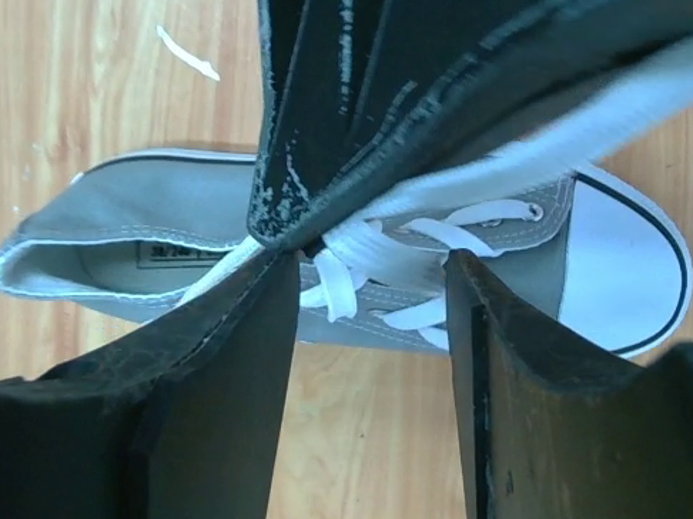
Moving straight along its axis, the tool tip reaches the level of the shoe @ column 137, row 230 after 4.3 cm.
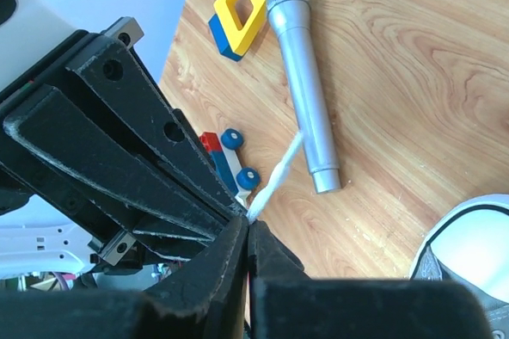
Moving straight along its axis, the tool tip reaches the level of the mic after 29.6 cm.
